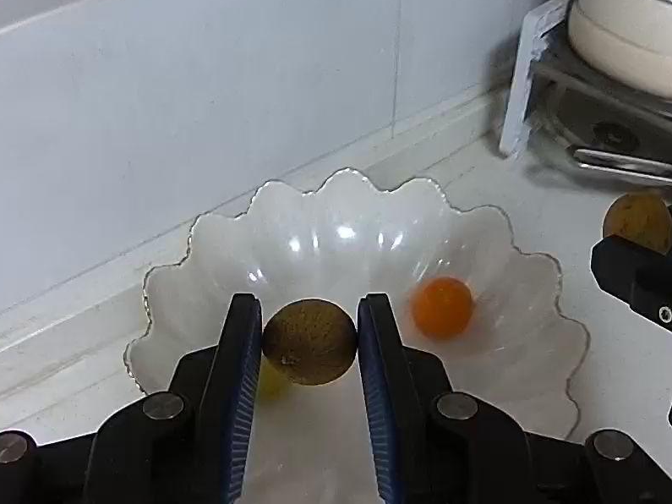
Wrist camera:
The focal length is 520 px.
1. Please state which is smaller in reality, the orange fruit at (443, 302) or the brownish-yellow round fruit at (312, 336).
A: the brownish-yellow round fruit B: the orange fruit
A
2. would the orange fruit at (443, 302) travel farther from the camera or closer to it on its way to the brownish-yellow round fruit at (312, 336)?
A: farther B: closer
B
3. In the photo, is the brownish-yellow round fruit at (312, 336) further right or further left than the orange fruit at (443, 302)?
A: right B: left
B
